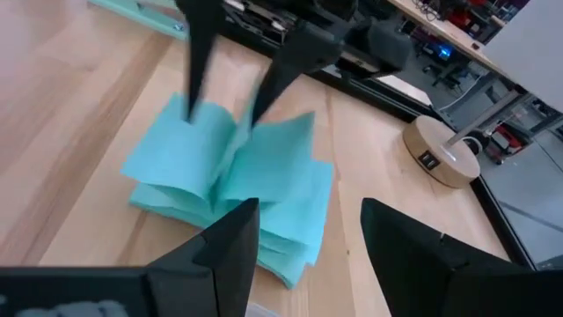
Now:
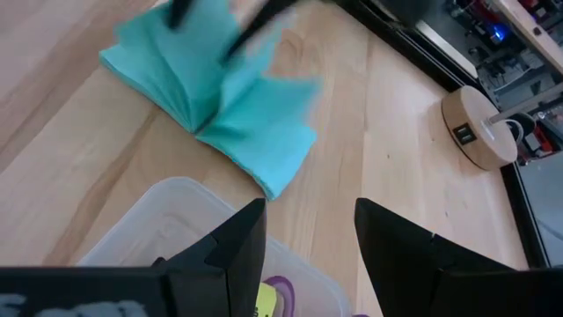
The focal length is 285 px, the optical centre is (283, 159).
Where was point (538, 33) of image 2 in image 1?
[477, 47]
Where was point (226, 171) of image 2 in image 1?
hidden
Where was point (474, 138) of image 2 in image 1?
[438, 163]
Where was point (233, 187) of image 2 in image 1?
hidden
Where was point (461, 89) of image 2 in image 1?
[416, 120]
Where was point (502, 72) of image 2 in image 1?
[458, 83]
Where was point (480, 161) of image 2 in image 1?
[449, 181]
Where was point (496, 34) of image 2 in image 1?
[443, 52]
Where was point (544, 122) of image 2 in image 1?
[507, 122]
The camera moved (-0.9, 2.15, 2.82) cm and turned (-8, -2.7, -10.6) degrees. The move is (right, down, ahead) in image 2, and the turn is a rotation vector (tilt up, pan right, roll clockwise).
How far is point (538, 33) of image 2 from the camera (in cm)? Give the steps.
Same point in image 1: (477, 47)
Lens distortion: small
Corrected for the turn = (477, 47) rotated by (8, 2.7, 10.6) degrees = (533, 37)
Parallax in x = 533 − 538 = -5 px, too small to triangulate
Depth ≈ 198.9 cm
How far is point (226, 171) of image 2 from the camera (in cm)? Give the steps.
Same point in image 1: hidden, so can't triangulate
Depth ≈ 20.6 cm
